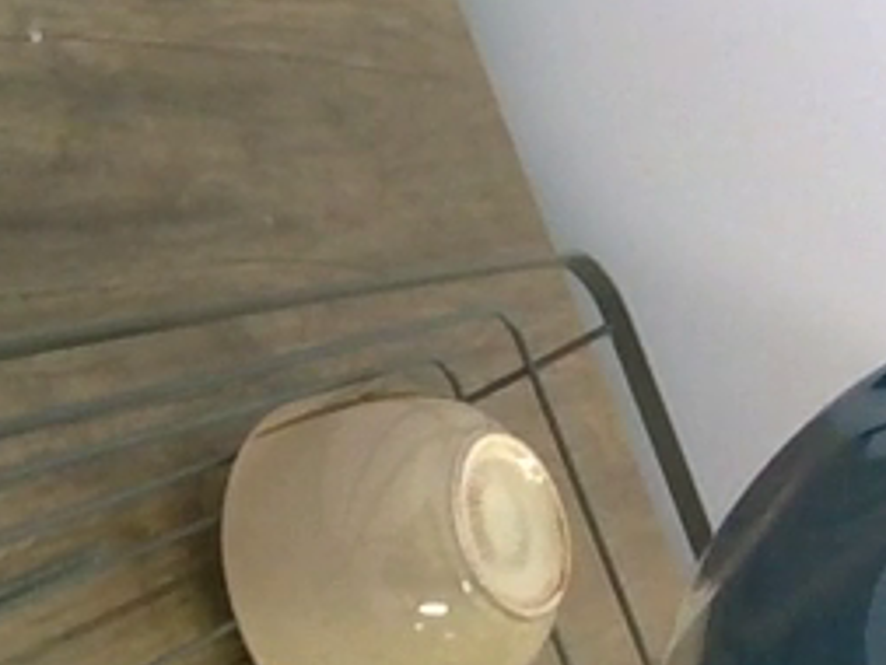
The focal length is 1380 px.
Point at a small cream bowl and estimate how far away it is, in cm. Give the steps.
Pixel: (397, 565)
Endpoints: (225, 572), (569, 572)
Size in pixels = 569 - 225 = 344 px
Physical size ~ 10.5 cm
Depth = focal length * physical size / size in pixels = 1380 * 10.5 / 344 = 42.1 cm
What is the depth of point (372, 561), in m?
0.39
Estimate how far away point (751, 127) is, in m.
0.71
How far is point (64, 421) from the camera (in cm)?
39.0
